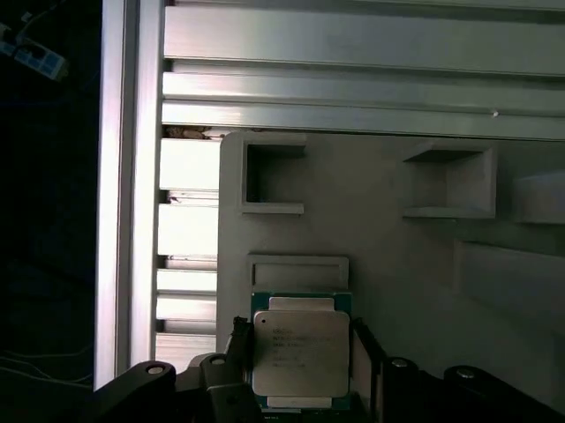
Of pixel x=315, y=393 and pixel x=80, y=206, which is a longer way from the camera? pixel x=80, y=206
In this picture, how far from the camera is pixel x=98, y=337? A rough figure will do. roughly 21 cm
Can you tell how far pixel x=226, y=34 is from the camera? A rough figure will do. roughly 21 cm
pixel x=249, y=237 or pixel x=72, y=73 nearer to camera pixel x=249, y=237
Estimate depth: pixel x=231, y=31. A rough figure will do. roughly 21 cm
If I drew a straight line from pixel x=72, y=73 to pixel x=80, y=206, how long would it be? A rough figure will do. roughly 39 cm
